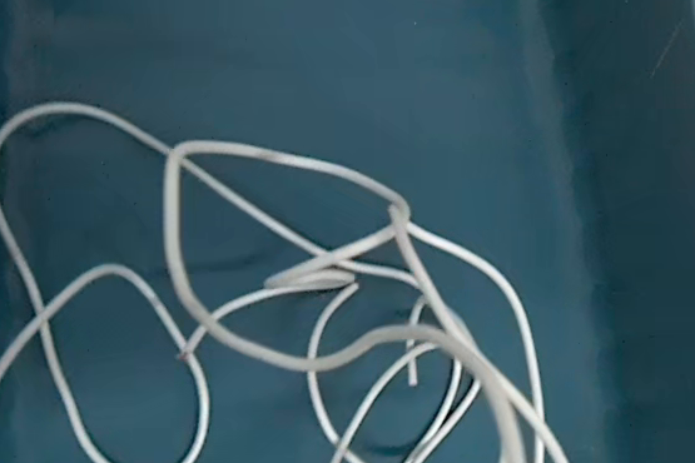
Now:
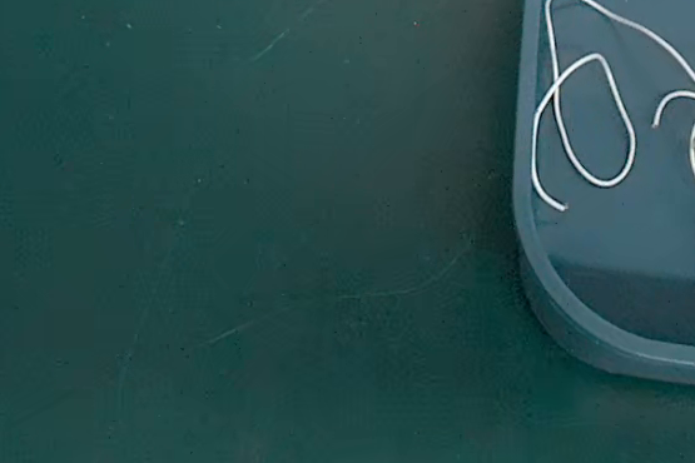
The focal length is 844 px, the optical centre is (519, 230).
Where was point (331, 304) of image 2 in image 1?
out of view
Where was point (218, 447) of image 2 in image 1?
out of view
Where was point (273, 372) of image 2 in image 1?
out of view
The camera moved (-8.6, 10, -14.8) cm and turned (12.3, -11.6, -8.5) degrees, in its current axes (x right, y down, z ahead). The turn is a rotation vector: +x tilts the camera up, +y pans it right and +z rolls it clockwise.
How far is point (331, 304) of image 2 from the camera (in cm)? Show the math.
Match in image 1: out of view, so can't triangulate
Depth by eye ~ 30.7 cm
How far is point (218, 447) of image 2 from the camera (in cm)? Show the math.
Match in image 1: out of view, so can't triangulate
Depth by eye ~ 28.6 cm
